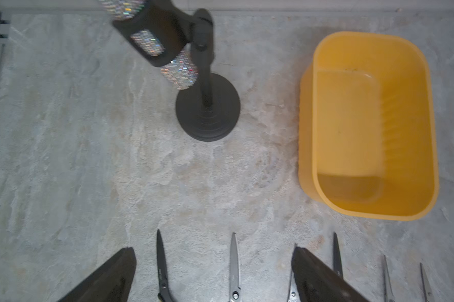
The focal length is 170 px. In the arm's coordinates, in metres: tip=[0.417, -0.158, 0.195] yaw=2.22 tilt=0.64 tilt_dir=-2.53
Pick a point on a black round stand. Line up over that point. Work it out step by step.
Black round stand: at (208, 122)
Spot straight below the gripper: (213, 207)
Gap right in the image ≈ -0.008 m
Gap up in the image ≈ 0.124 m
Image right, in the arm's axes = (cos(yaw), sin(yaw)) = (cos(2.22), sin(2.22)) = (-0.605, 0.797)
Image up, in the arm's axes = (-sin(yaw), cos(yaw)) = (-0.797, -0.605)
Move = gap right × image right + gap up × image up = -0.008 × (-0.605, 0.797) + 0.124 × (-0.797, -0.605) = (-0.094, -0.081) m
Goal = tip + move = (0.417, -0.158) + (-0.094, -0.081) = (0.323, -0.239) m
Distance to move = √((-0.094)² + (-0.081)²) = 0.124 m
Lined up to begin with (within 0.02 m)? 0.124 ≥ 0.02, so no
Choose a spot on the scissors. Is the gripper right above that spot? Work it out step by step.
Scissors: at (386, 292)
Spot straight below the gripper: (213, 207)
Gap right in the image ≈ 0.260 m
Gap up in the image ≈ -0.118 m
Image right, in the arm's axes = (cos(yaw), sin(yaw)) = (cos(2.22), sin(2.22)) = (-0.605, 0.797)
Image up, in the arm's axes = (-sin(yaw), cos(yaw)) = (-0.797, -0.605)
Move = gap right × image right + gap up × image up = 0.260 × (-0.605, 0.797) + (-0.118) × (-0.797, -0.605) = (-0.063, 0.279) m
Goal = tip + move = (0.417, -0.158) + (-0.063, 0.279) = (0.354, 0.121) m
Distance to move = √((-0.063)² + 0.279²) = 0.286 m
Lined up (within 0.02 m)? 0.286 ≥ 0.02, so no
